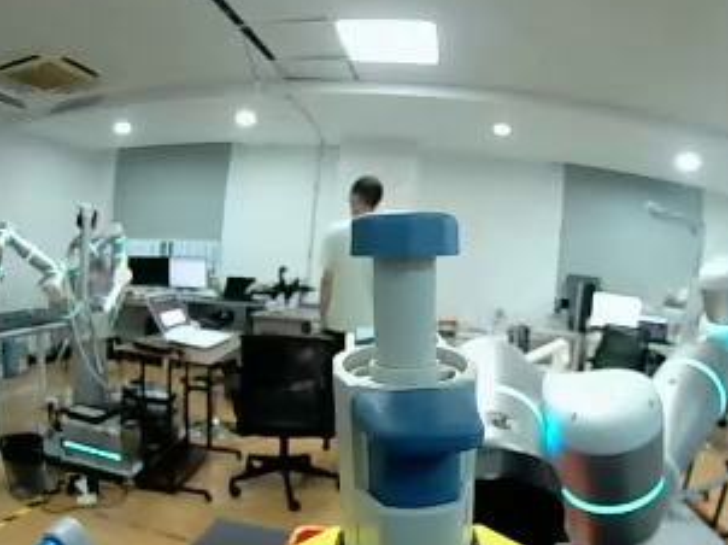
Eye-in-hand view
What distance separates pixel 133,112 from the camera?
approx. 4.27 m
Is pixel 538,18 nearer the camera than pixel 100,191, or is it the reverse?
pixel 538,18
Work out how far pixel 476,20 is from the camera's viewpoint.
approx. 2.63 m
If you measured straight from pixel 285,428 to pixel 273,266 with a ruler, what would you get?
approx. 3.38 m
